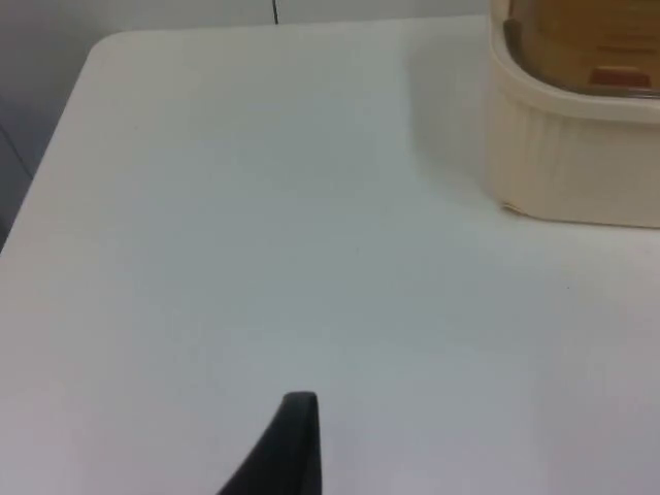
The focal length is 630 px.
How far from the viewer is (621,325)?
1.510 ft

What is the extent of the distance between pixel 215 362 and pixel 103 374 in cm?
7.9

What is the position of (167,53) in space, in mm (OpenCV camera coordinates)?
(-191, -237, 732)

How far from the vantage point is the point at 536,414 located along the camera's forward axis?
41.8cm

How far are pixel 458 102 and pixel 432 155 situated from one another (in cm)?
8.7

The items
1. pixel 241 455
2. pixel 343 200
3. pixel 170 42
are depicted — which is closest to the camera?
pixel 241 455

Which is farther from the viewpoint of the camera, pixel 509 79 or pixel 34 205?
pixel 34 205

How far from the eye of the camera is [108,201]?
574 millimetres

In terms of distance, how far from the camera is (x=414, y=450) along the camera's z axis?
0.41 meters

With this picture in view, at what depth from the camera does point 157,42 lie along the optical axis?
0.75m

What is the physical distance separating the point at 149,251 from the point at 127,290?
0.04 m

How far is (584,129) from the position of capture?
1.453ft

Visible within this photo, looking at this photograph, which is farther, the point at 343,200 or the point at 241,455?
the point at 343,200

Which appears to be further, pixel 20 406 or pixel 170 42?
pixel 170 42

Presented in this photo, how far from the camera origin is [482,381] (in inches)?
17.15

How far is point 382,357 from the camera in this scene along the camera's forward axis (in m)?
0.45

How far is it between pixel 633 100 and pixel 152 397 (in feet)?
1.24

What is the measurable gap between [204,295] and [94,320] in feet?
0.28

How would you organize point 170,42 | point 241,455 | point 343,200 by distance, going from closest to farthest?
point 241,455 < point 343,200 < point 170,42

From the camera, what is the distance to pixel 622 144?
44.2 centimetres

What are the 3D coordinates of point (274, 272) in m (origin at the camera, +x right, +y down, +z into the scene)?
(-0.048, 0.011, 0.509)

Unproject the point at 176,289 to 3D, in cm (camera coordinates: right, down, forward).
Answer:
(-12.5, 2.4, 50.2)

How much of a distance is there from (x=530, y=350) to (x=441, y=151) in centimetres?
22.5
